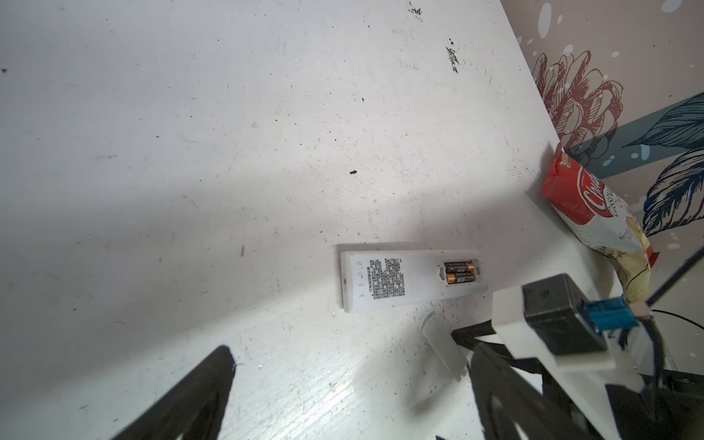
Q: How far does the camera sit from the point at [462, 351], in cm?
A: 26.9cm
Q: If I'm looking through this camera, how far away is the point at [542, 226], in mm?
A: 414mm
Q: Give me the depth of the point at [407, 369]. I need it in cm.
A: 23.3cm
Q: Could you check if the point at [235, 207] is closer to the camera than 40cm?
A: yep
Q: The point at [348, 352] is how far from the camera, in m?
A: 0.211m
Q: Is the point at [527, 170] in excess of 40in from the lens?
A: nope
